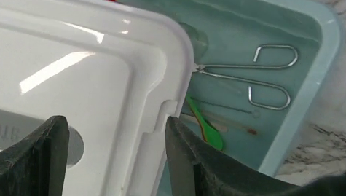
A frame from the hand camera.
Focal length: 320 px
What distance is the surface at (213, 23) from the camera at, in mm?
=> 429
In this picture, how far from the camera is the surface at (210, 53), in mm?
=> 438
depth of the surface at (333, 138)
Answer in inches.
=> 14.8
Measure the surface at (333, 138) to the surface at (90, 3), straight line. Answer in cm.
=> 30.8
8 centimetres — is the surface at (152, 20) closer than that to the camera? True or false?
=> false
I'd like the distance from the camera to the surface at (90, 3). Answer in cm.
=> 19.3
